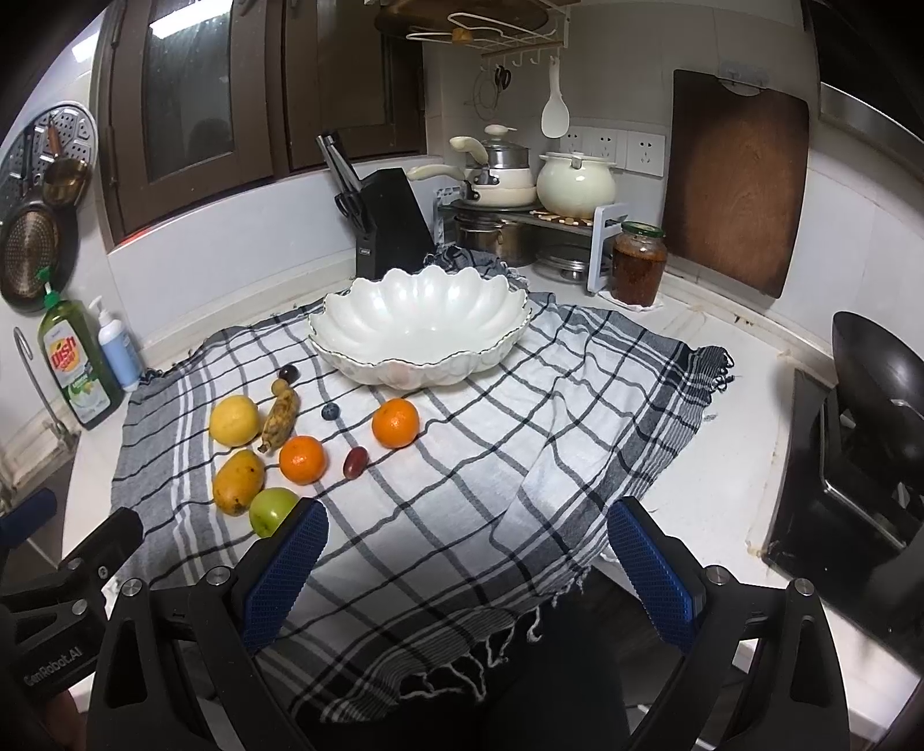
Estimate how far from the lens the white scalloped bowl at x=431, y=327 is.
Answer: 517 mm
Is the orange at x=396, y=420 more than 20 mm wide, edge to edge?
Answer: yes
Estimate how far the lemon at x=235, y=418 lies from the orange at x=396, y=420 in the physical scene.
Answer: 177 mm
